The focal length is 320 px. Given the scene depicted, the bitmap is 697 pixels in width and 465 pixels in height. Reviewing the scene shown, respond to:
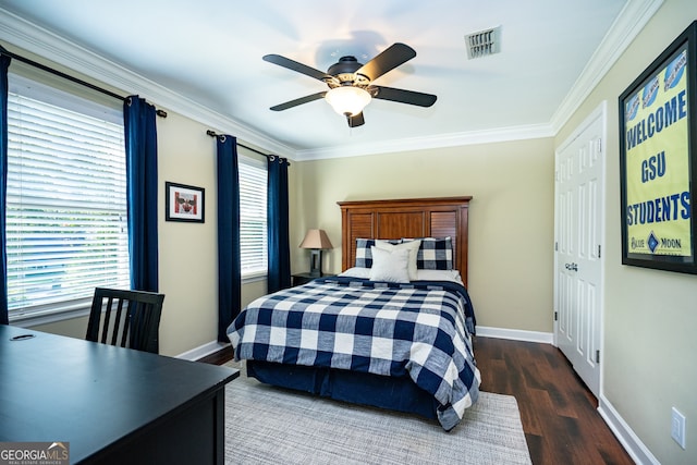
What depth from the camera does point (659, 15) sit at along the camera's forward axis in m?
1.59

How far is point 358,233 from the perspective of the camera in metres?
4.39

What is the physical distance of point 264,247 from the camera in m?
4.25

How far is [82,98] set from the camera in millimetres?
2287

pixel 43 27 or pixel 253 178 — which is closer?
pixel 43 27

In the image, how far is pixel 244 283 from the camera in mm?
3834

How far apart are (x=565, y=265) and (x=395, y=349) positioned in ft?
7.15

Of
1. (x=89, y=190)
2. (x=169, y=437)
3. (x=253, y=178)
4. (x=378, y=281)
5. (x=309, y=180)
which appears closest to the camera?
(x=169, y=437)

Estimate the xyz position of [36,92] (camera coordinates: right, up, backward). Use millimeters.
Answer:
(-1999, 900, -2043)

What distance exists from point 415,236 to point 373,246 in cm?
68

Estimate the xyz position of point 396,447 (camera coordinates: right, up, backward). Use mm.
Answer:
(278, -1233, -1832)

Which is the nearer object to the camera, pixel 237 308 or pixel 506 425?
pixel 506 425

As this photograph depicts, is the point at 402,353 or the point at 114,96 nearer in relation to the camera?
the point at 402,353

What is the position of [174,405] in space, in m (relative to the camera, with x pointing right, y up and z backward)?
(-0.44, -0.44, -0.81)

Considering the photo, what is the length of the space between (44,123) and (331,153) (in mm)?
3184

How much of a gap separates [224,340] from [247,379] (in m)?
0.87

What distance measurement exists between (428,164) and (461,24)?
7.61 feet

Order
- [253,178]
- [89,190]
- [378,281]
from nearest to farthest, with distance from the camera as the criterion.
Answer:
[89,190], [378,281], [253,178]

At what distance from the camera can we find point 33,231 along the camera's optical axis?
202 centimetres

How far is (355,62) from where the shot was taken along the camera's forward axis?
2059 millimetres

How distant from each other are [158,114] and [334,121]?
171 cm

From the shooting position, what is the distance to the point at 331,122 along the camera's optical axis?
361cm

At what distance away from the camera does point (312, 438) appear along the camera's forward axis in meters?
1.92
